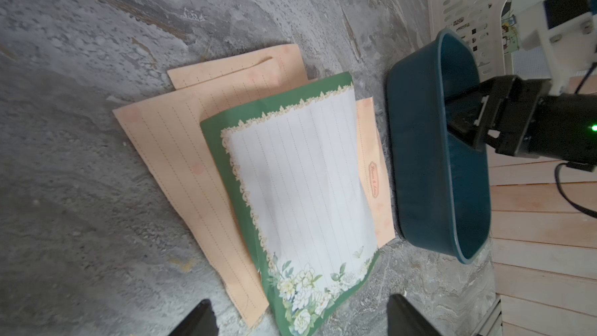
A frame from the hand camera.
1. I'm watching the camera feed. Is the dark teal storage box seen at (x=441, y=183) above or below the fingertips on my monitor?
In the picture, the dark teal storage box seen at (x=441, y=183) is above the fingertips.
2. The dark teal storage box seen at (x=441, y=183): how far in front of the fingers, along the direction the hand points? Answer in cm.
The dark teal storage box seen at (x=441, y=183) is 13.2 centimetres ahead.
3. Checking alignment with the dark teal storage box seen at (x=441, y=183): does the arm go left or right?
Confirmed: right.
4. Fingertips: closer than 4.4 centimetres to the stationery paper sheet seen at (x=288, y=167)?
no
